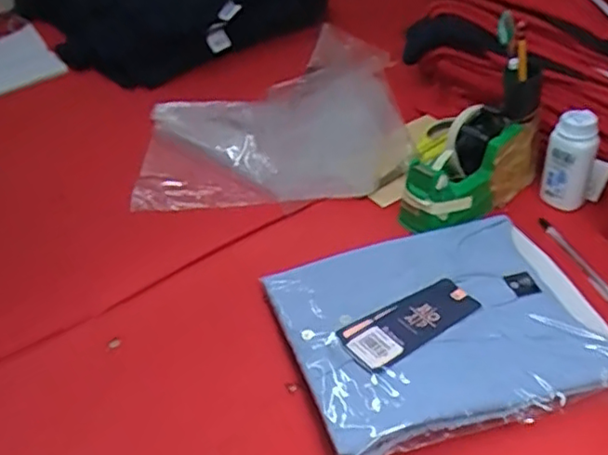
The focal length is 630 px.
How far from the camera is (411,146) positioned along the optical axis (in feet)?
2.420

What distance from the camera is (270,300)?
574 millimetres

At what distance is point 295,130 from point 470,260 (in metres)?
0.276

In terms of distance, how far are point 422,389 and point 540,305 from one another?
144 mm

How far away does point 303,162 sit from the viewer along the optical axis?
715 millimetres

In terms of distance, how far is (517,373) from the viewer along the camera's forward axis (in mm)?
478

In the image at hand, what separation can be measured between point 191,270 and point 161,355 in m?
0.088

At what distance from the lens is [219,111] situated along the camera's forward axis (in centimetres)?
83.5

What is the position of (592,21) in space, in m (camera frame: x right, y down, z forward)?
(0.299, -0.214, 0.657)

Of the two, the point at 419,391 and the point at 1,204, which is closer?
the point at 419,391

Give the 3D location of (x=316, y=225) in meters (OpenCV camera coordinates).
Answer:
(0.013, -0.002, 0.676)

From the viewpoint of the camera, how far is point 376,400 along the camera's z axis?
0.462 meters

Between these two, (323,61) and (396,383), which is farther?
(323,61)

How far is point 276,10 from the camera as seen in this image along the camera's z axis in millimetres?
1033

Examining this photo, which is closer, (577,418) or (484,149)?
(577,418)

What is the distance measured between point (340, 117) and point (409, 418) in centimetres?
40.4

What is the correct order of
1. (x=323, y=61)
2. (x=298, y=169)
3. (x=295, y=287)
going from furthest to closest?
(x=323, y=61), (x=298, y=169), (x=295, y=287)

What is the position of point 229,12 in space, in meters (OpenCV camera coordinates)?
(-0.112, -0.321, 0.945)

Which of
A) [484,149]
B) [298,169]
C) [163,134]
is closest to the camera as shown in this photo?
[484,149]

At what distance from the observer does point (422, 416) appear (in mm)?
452

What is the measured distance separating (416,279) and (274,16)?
64.0 cm

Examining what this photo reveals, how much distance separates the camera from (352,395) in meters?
0.470

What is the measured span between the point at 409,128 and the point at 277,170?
0.175 metres
